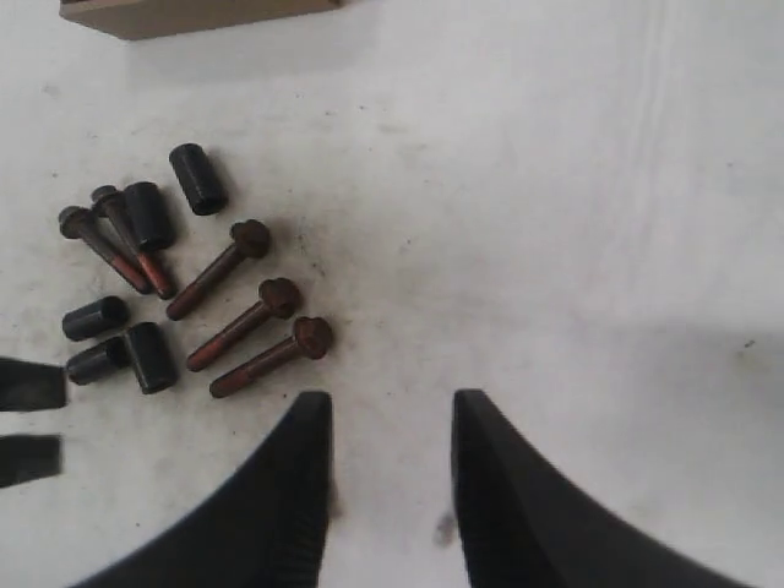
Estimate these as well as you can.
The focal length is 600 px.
The short black cylindrical sleeves at <199, 178>: how wide, in metres? Just the number.
0.019
closer one? the bolts at <239, 327> / the smudged white bench cover at <587, 184>
smudged white bench cover
Tell me the distance from the viewpoint to the short black cylindrical sleeves at <199, 178>. Report lengths in metres. Just the number.
0.302
